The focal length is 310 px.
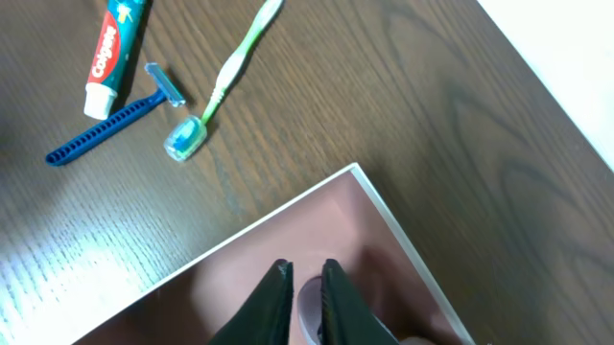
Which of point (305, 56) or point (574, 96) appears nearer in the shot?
point (305, 56)

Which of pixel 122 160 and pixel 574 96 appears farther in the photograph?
pixel 574 96

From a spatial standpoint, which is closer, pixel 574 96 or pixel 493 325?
pixel 493 325

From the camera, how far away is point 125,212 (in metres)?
0.250

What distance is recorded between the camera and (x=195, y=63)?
281mm

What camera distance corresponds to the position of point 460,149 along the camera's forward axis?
0.311 meters

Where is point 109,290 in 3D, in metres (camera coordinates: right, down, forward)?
(-0.151, 0.093, 0.239)

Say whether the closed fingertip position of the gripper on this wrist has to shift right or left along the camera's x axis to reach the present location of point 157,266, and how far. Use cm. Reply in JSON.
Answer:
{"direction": "left", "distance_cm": 11.7}

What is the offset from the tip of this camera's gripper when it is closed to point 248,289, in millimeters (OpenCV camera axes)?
(-45, 62, 159)

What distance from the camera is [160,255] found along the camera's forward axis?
24.9cm

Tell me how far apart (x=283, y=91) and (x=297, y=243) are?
13.9cm

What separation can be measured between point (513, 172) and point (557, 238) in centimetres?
7.8

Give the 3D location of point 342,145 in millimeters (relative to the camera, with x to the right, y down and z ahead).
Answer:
(35, -24, 291)

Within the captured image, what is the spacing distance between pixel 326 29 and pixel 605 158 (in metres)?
0.331

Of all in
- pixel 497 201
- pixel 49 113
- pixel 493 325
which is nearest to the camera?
pixel 49 113

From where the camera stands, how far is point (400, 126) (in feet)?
0.998

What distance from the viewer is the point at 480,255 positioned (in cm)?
29.5

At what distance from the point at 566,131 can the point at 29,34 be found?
0.529 meters

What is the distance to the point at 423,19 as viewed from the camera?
0.330m

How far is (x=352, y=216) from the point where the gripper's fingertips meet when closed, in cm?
18.3

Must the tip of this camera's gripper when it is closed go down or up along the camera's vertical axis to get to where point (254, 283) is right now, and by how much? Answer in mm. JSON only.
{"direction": "down", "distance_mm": 58}

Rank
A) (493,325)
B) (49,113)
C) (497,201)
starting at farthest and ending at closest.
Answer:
(497,201), (493,325), (49,113)

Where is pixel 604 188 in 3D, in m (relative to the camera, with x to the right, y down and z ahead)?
(0.323, 0.019, 0.332)

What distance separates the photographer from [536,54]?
32.8 cm

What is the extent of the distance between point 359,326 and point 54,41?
33.6cm

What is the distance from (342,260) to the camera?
270mm

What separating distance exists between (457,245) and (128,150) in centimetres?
30.7
